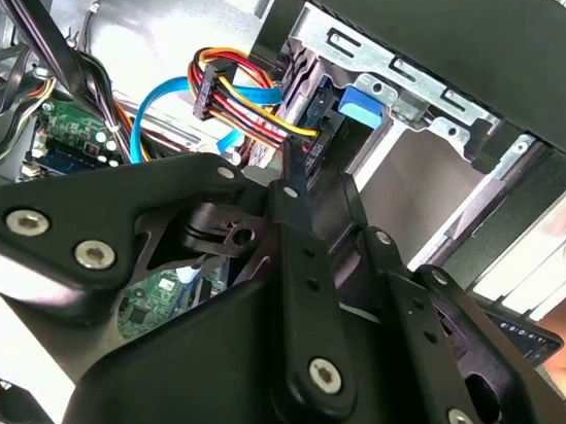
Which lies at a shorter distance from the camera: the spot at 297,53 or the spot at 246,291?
The spot at 246,291

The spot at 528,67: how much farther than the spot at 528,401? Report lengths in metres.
0.047m

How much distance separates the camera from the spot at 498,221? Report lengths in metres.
0.163m

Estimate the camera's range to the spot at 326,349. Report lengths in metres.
0.070m

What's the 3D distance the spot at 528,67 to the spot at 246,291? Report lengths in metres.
0.120m

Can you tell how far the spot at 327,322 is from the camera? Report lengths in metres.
0.076m

